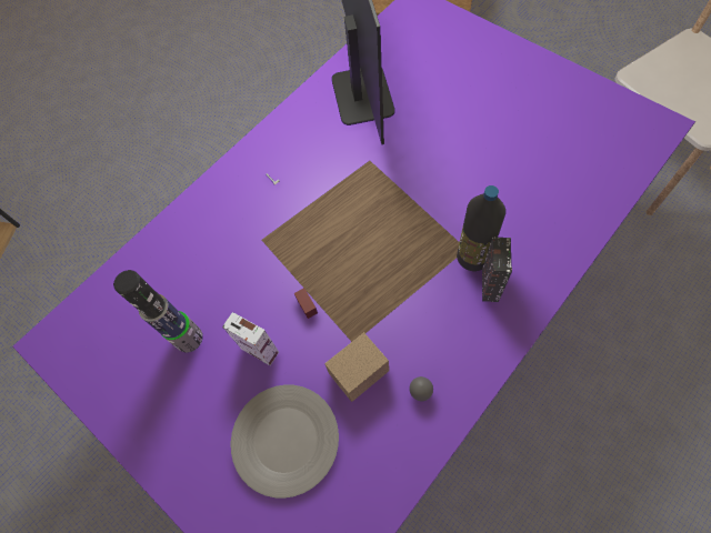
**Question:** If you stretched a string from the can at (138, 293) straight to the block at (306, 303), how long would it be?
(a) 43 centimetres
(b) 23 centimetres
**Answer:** a

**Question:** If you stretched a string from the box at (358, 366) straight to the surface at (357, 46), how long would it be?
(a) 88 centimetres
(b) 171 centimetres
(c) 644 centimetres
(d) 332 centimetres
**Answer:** a

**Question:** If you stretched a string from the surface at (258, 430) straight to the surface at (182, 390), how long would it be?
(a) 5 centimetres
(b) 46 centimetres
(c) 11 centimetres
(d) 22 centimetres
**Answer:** d

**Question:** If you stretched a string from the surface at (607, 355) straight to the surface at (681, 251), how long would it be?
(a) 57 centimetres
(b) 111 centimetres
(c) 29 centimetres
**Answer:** a

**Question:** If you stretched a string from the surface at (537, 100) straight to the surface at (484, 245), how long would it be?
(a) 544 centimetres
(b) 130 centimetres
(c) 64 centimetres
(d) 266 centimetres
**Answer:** c

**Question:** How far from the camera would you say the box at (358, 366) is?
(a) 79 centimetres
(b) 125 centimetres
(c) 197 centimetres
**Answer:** b

